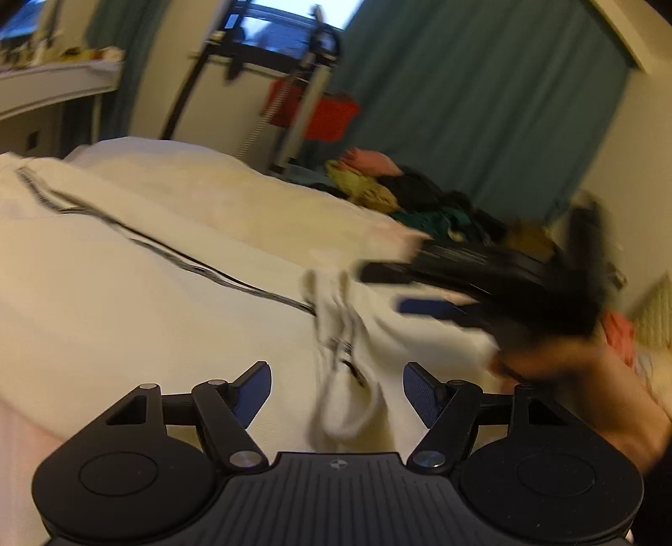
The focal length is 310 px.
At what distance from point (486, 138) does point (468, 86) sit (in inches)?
12.32

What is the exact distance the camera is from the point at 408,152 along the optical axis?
5.008 ft

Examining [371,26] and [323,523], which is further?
[371,26]

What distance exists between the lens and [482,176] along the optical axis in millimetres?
1575

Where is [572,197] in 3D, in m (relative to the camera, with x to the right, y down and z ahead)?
(1.610, -0.668, 1.637)

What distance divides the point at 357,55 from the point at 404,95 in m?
0.318

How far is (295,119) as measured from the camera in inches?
37.68

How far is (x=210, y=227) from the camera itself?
0.370 metres

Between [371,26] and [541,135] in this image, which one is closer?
[371,26]

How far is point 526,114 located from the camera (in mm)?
1322

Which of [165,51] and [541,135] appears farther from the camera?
[541,135]

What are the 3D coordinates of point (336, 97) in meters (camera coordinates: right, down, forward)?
(-0.008, -0.774, 1.064)

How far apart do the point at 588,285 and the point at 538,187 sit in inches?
76.53

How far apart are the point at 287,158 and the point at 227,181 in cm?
66.9

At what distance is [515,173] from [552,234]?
56.3 cm

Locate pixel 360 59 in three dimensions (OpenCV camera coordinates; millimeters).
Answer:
(106, -1133, 1199)

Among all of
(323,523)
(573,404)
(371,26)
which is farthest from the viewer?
(371,26)

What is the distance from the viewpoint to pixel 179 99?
2.352ft

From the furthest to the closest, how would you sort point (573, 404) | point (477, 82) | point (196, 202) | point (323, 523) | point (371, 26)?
point (477, 82) > point (371, 26) > point (196, 202) > point (573, 404) > point (323, 523)

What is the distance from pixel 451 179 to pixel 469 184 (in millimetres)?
118

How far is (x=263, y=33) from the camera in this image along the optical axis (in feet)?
4.039

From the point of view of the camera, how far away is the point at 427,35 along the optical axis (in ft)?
3.646

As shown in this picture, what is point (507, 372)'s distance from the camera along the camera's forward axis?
19.5 cm
